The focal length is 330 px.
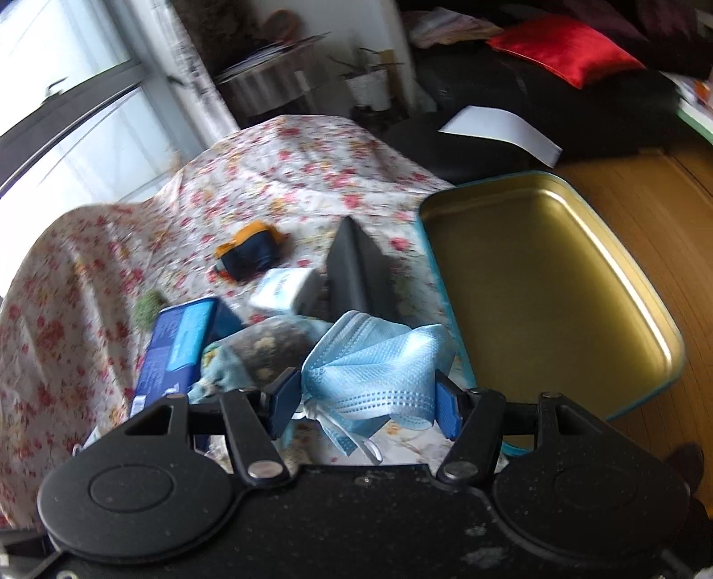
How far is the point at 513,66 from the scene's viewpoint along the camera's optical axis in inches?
28.52

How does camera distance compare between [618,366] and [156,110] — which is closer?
[618,366]

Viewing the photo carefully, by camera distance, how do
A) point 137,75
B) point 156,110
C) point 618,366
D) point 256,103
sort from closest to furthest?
point 618,366 → point 256,103 → point 137,75 → point 156,110

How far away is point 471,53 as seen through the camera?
2.753 feet

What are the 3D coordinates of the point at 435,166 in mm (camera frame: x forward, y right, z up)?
(585, 134, 239)

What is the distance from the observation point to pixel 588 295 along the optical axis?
0.27 m

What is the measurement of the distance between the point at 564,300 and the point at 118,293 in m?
0.58

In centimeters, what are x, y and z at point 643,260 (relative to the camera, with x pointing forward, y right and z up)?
(61.7, 70.6, 8.4)

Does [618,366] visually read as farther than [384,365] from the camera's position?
Yes

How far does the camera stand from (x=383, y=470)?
0.06 meters

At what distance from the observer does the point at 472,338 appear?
0.28 metres

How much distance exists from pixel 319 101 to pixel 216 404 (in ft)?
3.31

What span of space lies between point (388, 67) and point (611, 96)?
734mm

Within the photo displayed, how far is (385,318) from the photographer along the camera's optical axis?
25.1cm

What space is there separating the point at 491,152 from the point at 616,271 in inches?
15.75

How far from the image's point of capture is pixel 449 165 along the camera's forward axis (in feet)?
1.89

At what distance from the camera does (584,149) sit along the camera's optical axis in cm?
82.2

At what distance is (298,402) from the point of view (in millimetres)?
132

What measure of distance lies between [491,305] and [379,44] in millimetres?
1033

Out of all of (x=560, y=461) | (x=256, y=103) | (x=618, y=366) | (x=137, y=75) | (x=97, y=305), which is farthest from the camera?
(x=137, y=75)

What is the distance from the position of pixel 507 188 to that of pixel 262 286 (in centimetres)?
30.1

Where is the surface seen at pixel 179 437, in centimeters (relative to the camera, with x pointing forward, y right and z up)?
(6.9, -4.6, -3.6)

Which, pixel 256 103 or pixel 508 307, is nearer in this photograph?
pixel 508 307
